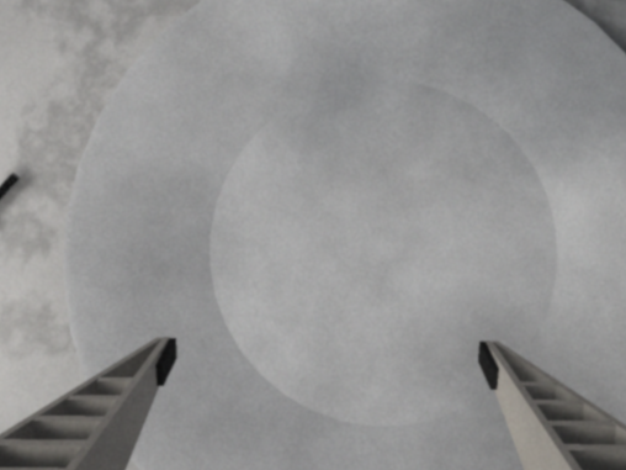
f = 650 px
Query: The spot at pixel x=380, y=30 from the plate at pixel x=381, y=232, distance? (in centimeters) No need to be exact. Leave out the unit.
Result: 8
Query: Tell me how far into the scene the plate at pixel x=381, y=232 sits, measured from the camera. (in centimeters) No need to be exact. Leave out the unit.
Result: 26
Query: How distant is the spot at pixel x=546, y=19 from the spot at pixel x=298, y=390? (in centimeters) No need to be exact. Leave out the unit.
Result: 18
Query: Estimate depth: the spot at pixel x=196, y=10. (in centimeters) No need to be exact. Leave out the unit.
Result: 26
Query: distance the spot at pixel x=426, y=438 and the spot at pixel x=478, y=274
(in centimeters) No need to be exact. Leave out the unit.
Result: 7
Query: If I'm looking through this camera, how far away is the spot at pixel x=298, y=390? (in centimeters) No need to be exact. Leave out the unit.
Result: 25
Query: How far is the spot at pixel x=478, y=274 from me, looking through this camera? (in centimeters) No need to be exact. Leave out the unit.
Result: 26
